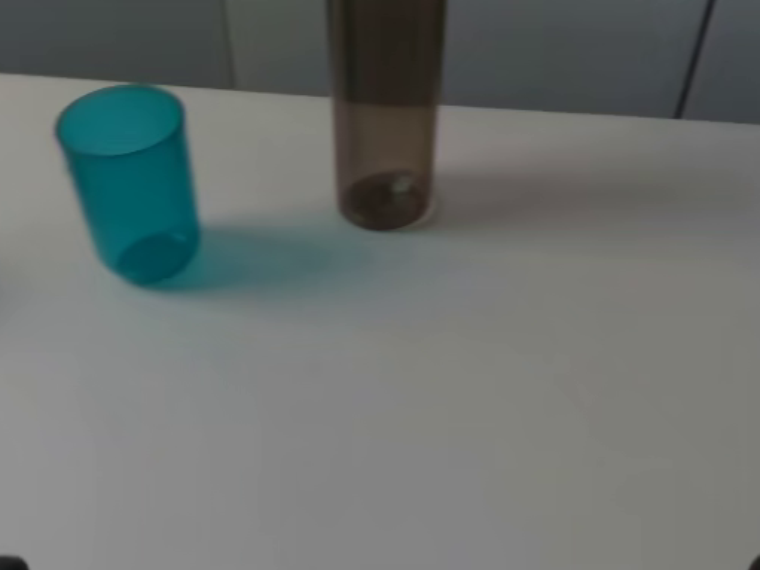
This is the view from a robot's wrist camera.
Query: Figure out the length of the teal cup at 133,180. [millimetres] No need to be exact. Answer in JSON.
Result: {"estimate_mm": 114}
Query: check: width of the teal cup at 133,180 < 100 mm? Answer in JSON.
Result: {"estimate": true}
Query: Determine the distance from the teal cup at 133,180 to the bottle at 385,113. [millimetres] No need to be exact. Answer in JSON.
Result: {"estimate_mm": 147}
